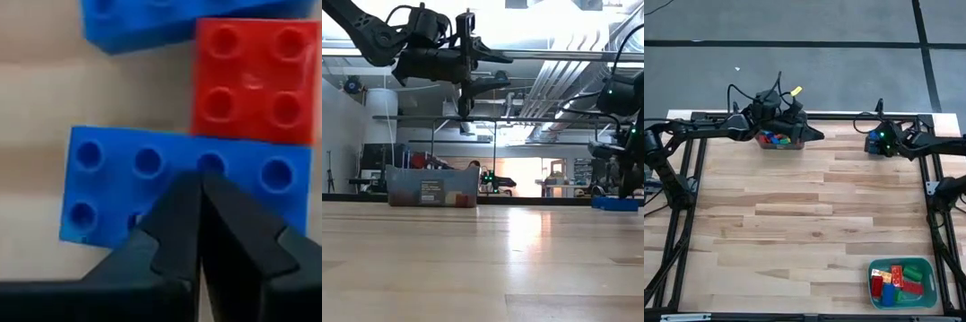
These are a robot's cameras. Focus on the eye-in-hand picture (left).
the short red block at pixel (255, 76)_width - 0.03 m
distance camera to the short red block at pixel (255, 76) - 0.12 m
